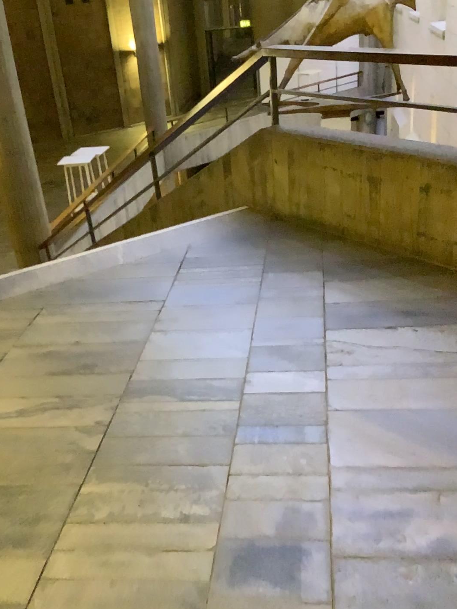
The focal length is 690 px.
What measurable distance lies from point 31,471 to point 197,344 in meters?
0.93

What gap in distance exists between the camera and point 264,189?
4369 millimetres

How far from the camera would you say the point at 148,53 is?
13.2 feet

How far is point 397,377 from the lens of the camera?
2.51 meters

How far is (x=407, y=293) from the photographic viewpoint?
3.16 meters

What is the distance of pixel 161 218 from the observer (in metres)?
4.51

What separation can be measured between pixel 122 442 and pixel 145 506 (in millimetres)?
352

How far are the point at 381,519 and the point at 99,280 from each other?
222 centimetres

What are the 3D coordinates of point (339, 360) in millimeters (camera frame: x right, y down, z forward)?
(428, 219, 2659)

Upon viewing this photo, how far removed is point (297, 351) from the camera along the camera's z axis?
9.07 ft

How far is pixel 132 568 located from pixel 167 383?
929 mm

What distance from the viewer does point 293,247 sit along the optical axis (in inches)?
152

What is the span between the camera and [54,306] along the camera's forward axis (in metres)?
3.40

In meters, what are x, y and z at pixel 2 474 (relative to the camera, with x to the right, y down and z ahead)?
(-0.73, 0.55, 2.20)

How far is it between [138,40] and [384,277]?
197 centimetres

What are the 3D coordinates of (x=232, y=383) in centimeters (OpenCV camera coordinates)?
(2, 30, 259)

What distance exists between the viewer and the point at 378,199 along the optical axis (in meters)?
3.61

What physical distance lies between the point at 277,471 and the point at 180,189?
3197 millimetres
